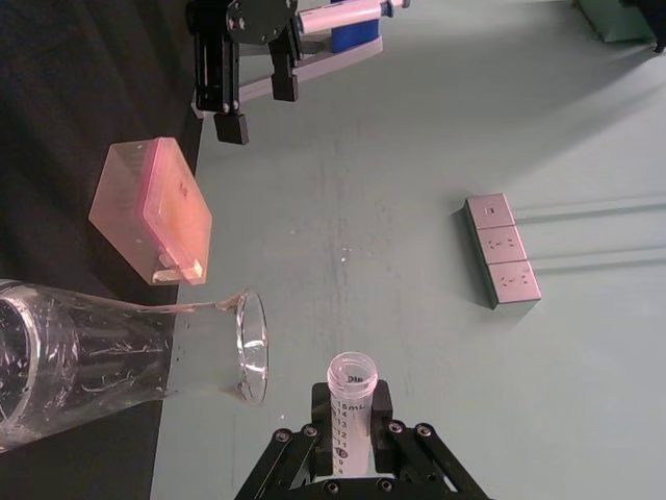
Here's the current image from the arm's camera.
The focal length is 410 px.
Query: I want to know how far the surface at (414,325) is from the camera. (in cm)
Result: 80.0 cm
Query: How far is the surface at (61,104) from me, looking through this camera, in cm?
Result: 28.7 cm
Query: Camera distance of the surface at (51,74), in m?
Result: 0.278 m
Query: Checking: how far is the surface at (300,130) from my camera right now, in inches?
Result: 42.3 in
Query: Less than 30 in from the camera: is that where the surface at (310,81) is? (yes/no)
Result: no
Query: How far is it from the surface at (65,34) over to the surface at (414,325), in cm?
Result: 68.8 cm
